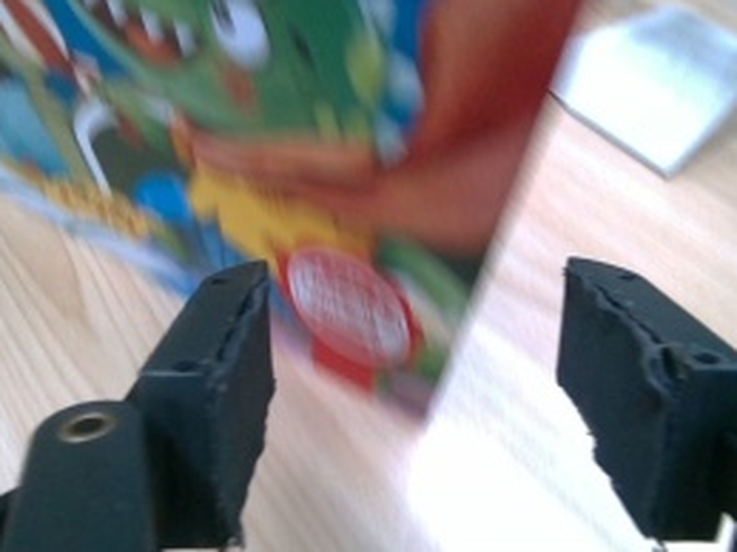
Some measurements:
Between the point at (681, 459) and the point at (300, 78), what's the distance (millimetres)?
about 82 millimetres
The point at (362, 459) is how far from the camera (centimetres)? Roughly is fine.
about 15 centimetres
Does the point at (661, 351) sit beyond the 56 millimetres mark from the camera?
yes
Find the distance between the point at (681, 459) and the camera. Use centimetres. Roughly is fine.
about 7 centimetres
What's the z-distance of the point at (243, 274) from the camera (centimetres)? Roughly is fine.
about 9 centimetres
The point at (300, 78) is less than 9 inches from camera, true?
yes
